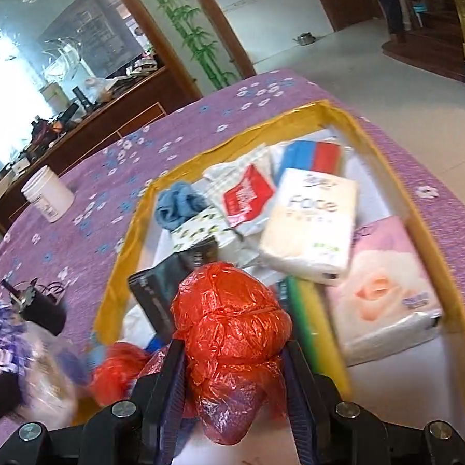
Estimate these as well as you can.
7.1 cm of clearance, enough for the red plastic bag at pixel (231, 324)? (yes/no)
Yes.
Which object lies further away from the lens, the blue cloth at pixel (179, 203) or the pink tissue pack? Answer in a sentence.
The blue cloth is farther.
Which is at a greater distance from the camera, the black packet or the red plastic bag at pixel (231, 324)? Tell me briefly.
Probably the black packet.
